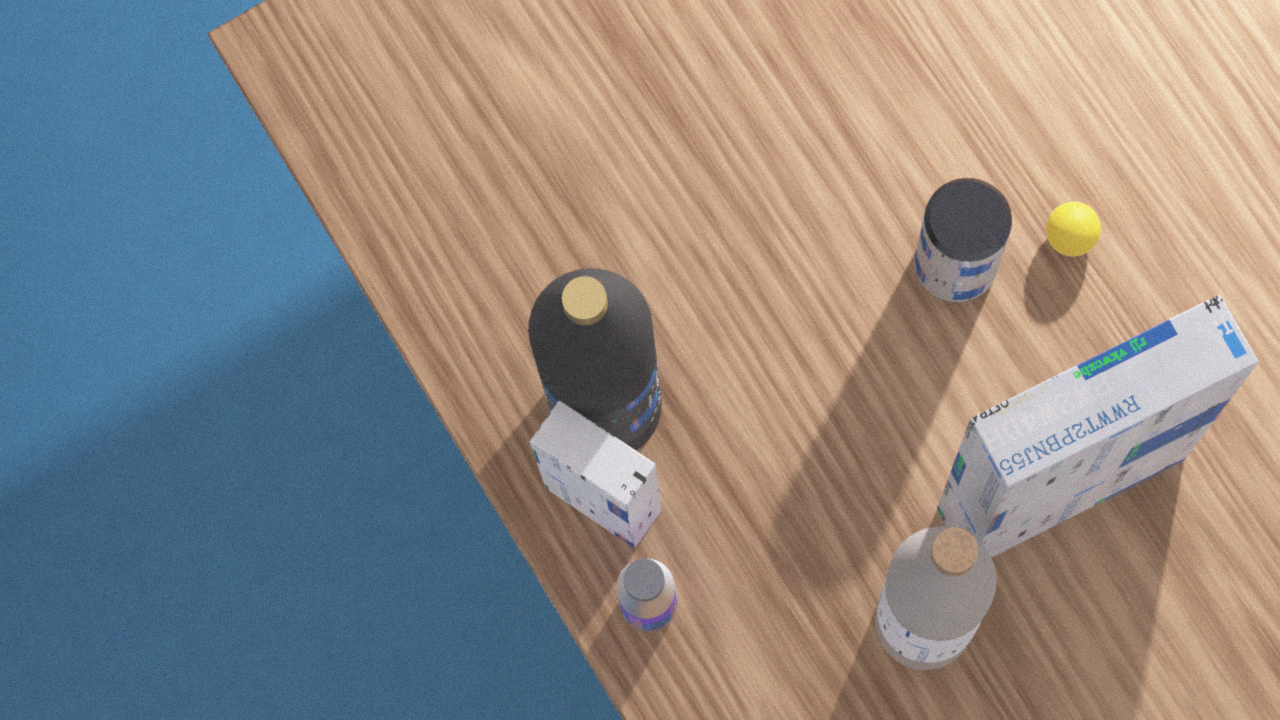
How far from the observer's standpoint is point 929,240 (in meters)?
2.010

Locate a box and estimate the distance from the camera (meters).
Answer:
(597,473), 1.920 meters

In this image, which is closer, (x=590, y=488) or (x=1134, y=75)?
(x=590, y=488)

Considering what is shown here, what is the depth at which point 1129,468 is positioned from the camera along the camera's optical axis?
1.966 metres

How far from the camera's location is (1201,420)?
1.911 m

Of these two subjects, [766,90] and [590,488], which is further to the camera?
[766,90]

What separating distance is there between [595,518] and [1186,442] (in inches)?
17.79

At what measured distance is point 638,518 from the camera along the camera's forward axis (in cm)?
200.2

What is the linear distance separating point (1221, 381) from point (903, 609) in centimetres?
27.2

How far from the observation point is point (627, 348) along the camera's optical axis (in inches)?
73.05

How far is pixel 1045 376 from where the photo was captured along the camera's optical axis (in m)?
2.099

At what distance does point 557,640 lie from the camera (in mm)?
2930

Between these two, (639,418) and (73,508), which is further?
(73,508)

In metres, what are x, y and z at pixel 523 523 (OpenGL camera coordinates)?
(-0.091, -0.128, -2.084)

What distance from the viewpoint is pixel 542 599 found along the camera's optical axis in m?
2.942

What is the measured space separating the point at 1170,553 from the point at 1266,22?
17.60 inches

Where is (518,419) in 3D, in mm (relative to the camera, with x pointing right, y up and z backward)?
(-96, -47, -2105)

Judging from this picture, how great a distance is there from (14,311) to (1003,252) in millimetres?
1409
